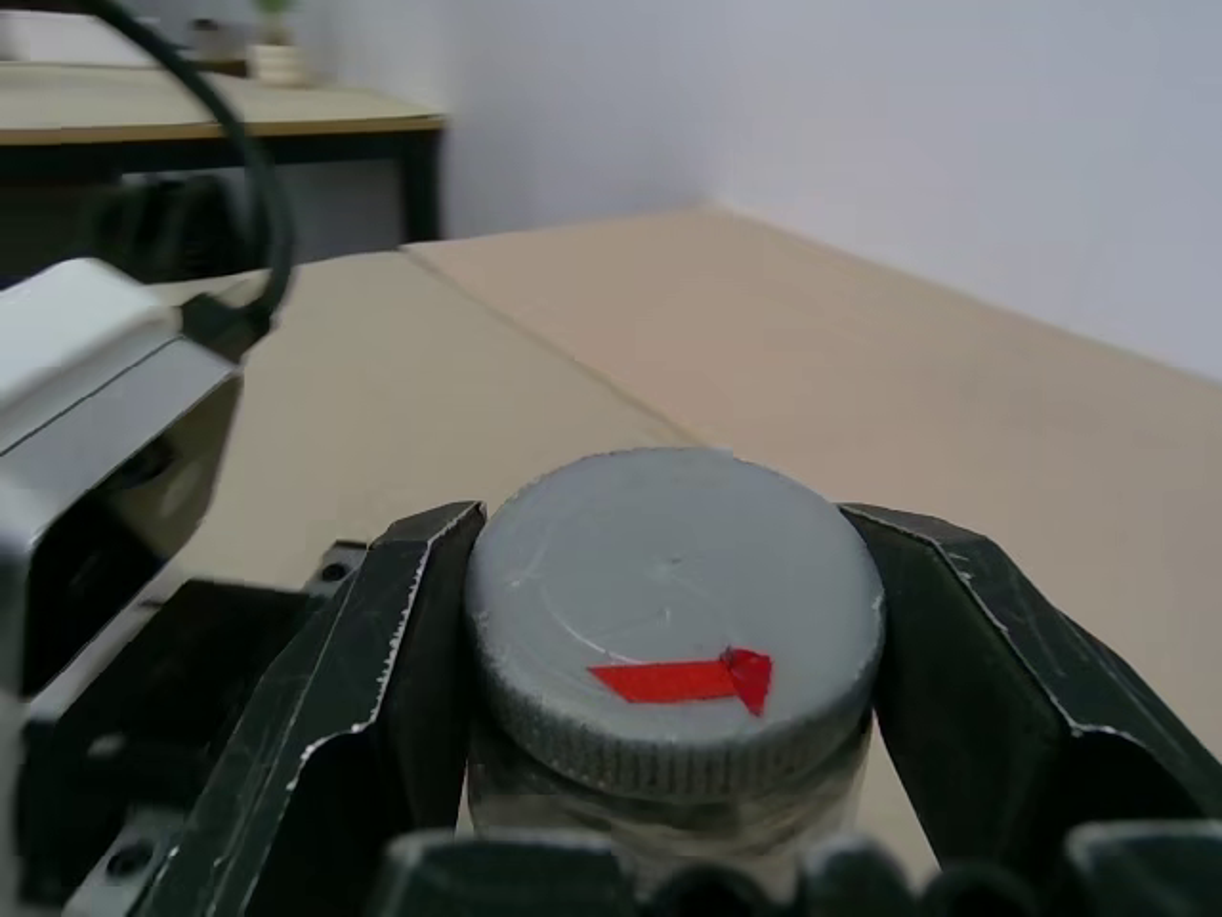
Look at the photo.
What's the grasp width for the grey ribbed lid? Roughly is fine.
About 4 centimetres
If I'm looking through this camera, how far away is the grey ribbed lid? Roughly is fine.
About 8 centimetres
